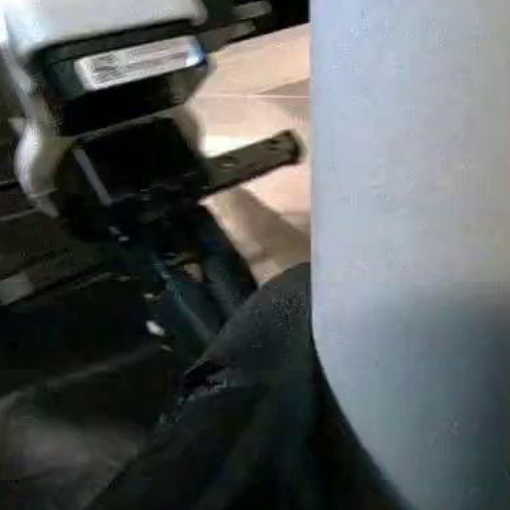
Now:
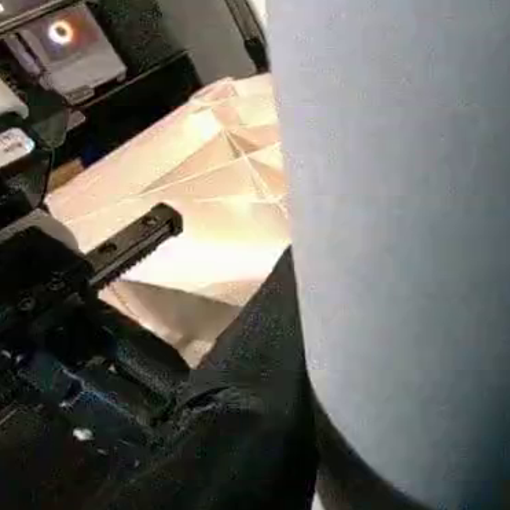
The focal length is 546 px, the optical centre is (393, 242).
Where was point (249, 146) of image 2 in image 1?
hidden
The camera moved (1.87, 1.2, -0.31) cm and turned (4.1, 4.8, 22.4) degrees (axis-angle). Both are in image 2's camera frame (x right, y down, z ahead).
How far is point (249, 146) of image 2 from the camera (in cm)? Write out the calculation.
Same point in image 1: hidden, so can't triangulate
Depth ≈ 48.7 cm
